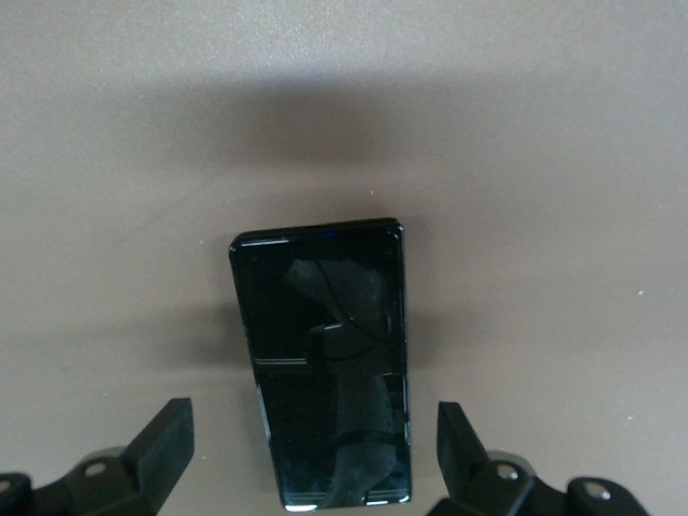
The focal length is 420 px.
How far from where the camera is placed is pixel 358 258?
170mm

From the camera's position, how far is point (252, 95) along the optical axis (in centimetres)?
15.3

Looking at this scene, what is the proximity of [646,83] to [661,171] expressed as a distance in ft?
0.124

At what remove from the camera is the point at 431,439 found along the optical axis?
22.5 cm

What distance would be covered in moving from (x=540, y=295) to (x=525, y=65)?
0.329 ft

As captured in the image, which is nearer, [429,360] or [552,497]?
[552,497]

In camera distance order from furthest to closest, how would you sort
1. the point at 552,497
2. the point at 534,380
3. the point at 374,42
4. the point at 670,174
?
the point at 534,380
the point at 670,174
the point at 374,42
the point at 552,497

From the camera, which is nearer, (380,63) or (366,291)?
(380,63)

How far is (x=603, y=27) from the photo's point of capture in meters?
0.151

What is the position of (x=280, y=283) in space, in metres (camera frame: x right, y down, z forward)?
(-0.028, 0.010, 0.172)

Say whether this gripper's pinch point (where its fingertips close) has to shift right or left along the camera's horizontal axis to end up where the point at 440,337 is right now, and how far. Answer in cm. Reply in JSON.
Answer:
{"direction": "right", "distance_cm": 5.6}

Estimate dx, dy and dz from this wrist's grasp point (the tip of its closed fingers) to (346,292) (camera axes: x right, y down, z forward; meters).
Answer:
(0.011, -0.046, 0.012)

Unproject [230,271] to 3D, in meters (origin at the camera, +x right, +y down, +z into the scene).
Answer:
(-0.050, 0.005, 0.180)

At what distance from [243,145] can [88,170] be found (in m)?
0.061

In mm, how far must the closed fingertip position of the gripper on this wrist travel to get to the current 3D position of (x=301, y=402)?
36

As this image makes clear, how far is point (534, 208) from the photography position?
0.578 ft

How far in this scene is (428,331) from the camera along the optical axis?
19.8 cm

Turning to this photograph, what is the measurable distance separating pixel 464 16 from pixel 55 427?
0.857ft

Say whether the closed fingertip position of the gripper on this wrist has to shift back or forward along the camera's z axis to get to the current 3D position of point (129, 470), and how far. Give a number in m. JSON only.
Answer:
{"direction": "back", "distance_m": 0.051}

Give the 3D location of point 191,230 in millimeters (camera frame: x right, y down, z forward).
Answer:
(-64, -12, 172)

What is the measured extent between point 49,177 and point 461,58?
163 mm

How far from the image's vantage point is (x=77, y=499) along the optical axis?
0.096 m

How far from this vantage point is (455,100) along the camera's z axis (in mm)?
158

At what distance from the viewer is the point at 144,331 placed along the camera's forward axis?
0.620 ft

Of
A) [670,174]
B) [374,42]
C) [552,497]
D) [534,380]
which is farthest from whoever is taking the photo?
[534,380]

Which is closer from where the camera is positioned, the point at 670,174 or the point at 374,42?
the point at 374,42

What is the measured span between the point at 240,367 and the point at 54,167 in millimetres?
115
